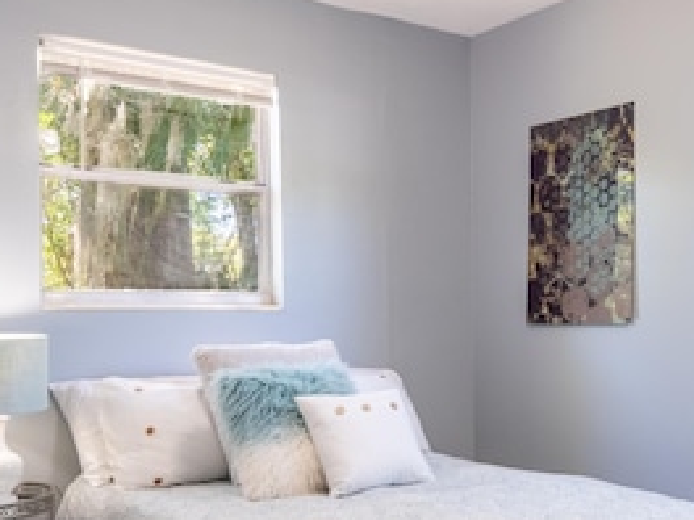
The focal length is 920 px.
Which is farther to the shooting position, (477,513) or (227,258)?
(227,258)

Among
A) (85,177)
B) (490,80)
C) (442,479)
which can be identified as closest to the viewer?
(442,479)

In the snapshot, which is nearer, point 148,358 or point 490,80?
point 148,358

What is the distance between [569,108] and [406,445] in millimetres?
1664

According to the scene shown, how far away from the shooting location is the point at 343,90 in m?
4.00

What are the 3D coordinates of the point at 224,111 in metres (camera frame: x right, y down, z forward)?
(-0.46, -0.58, 3.82)

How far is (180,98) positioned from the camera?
12.3ft

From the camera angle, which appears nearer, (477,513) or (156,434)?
(477,513)

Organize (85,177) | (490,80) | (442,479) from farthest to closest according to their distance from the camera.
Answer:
(490,80), (85,177), (442,479)

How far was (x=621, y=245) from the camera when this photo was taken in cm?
346

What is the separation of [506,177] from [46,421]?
2.10 meters

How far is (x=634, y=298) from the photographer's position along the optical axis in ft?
11.2

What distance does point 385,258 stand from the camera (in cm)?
405

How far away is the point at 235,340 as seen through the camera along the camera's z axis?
3684mm

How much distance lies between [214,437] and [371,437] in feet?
1.87

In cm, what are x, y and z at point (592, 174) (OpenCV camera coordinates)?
(99, -34, 360)

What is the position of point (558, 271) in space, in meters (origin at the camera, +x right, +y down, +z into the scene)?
(0.89, 0.05, 3.75)

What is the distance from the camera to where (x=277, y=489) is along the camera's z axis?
2.73 m

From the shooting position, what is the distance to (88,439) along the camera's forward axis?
311 cm

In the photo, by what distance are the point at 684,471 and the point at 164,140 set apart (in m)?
2.33

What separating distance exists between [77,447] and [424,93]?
2123mm

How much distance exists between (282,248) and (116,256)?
0.63 metres

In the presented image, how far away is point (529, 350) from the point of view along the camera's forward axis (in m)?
3.90
